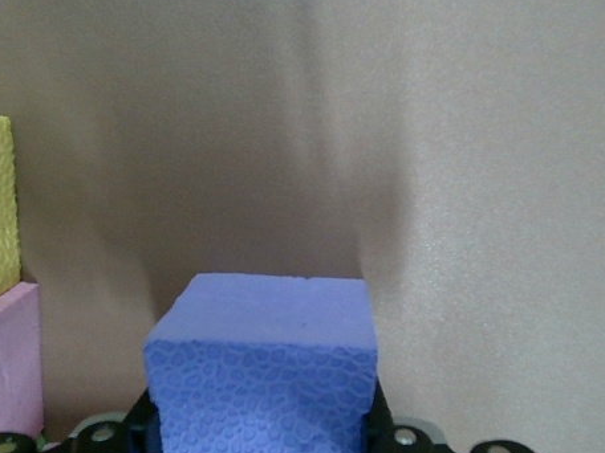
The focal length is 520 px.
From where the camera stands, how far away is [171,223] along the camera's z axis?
0.176 meters

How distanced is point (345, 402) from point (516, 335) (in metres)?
0.084

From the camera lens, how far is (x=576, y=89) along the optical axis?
15.9 centimetres

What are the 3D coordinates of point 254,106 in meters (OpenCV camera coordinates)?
(-0.016, -0.039, 0.164)

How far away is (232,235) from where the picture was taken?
176 millimetres

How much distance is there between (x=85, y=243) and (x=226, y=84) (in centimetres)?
7.5

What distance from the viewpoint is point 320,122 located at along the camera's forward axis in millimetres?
165

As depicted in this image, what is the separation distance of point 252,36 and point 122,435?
0.117 m

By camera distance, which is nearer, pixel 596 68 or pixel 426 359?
pixel 596 68

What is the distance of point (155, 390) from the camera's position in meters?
0.130

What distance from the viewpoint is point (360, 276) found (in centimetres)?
17.9

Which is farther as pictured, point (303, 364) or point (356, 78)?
point (356, 78)

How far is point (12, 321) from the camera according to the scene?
17.1 cm

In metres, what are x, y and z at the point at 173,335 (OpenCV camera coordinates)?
(-0.032, 0.027, 0.128)

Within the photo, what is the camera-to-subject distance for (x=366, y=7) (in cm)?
15.5

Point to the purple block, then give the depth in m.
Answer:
(263, 394), 0.130 m

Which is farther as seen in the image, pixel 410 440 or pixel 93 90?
pixel 93 90

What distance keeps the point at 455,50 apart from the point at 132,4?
10.1 centimetres
